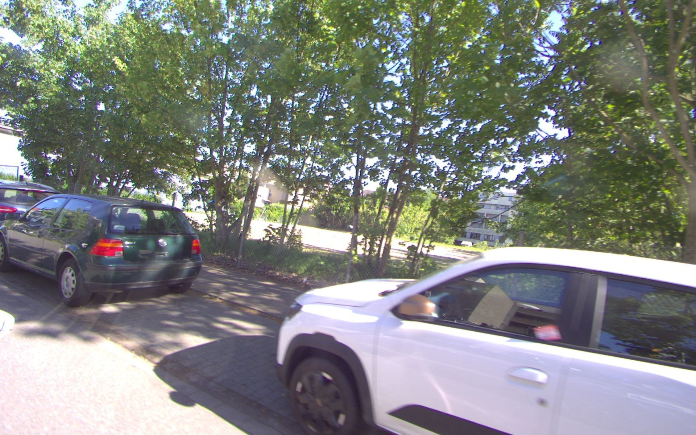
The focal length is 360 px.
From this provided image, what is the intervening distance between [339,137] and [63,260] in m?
4.46

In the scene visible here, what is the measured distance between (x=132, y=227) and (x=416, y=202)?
6.64m

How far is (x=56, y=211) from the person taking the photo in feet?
17.3

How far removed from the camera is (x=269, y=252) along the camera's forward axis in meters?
9.73

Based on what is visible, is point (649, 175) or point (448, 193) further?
point (448, 193)

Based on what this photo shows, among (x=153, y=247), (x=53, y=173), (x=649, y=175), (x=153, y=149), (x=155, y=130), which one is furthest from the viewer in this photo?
(x=53, y=173)

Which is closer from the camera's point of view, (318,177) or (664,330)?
(664,330)

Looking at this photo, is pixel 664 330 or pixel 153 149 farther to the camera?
pixel 153 149

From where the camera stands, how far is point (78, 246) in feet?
15.0

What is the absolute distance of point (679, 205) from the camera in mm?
8262

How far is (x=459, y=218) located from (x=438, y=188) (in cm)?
227

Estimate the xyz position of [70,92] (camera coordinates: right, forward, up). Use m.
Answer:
(-9.78, 12.55, 4.54)

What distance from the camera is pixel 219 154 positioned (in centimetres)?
1211

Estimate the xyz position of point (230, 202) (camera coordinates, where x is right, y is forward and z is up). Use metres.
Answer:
(-3.55, 10.62, 0.70)

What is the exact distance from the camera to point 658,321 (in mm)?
2494

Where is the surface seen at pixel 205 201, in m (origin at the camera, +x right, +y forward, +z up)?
(-4.44, 11.02, 0.77)

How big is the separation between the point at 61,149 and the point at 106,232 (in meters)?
13.7

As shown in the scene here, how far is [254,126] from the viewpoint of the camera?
757 cm

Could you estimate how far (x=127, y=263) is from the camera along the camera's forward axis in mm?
4672

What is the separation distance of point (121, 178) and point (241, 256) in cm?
939

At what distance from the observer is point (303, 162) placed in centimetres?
1176

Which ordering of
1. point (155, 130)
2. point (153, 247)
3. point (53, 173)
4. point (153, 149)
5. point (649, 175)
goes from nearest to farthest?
point (153, 247), point (649, 175), point (155, 130), point (153, 149), point (53, 173)

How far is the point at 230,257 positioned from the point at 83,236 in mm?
4575
